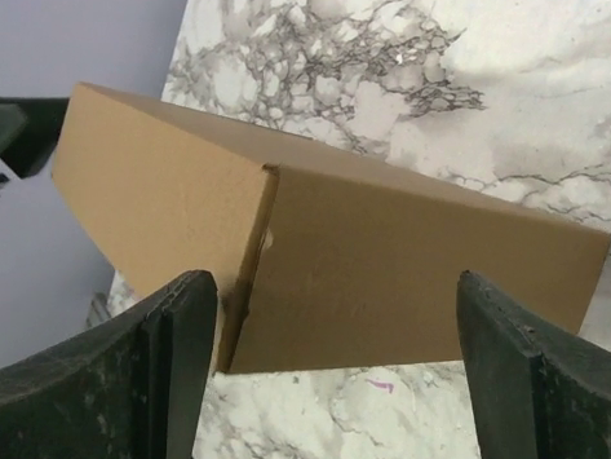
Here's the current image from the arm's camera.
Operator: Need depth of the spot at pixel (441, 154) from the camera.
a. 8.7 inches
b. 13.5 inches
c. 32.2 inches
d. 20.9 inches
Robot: b
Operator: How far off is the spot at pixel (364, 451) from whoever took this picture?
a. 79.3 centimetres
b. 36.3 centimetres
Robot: b
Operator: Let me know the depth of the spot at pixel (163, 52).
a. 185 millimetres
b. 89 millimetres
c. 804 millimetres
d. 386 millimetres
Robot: c
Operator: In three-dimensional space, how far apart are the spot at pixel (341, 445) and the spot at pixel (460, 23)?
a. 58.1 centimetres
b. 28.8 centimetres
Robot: b
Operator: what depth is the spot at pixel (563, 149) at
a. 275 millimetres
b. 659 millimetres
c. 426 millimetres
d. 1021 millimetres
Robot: a
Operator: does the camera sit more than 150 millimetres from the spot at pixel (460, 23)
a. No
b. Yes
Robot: b
